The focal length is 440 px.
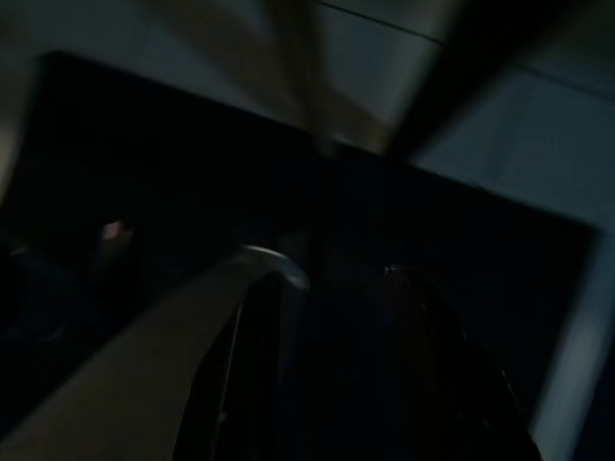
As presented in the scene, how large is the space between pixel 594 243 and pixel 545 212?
0.265 ft

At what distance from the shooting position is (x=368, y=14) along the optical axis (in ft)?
2.187

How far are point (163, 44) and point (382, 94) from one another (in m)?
0.364

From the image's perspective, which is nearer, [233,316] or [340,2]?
[233,316]

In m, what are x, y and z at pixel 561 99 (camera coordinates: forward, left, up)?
(0.644, -0.380, 0.197)

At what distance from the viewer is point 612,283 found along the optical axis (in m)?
0.636

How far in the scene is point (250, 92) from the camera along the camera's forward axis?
0.678 m

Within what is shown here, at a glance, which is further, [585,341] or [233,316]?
[585,341]

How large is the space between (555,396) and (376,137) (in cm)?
46.6

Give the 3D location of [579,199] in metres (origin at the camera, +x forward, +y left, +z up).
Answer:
(0.641, -0.401, 0.046)

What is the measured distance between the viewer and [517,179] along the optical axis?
649 millimetres

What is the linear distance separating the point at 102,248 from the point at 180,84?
295 mm

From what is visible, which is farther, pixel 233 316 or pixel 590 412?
pixel 590 412

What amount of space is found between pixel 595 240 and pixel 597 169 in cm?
10.4

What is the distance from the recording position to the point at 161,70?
27.26 inches

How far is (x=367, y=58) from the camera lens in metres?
0.664

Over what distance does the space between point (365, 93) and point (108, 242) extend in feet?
1.549

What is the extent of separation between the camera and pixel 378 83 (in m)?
0.662

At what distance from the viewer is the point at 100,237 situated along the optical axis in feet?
2.278

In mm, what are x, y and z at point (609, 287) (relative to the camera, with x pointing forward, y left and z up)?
(636, -439, -83)

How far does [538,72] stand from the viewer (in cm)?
64.7
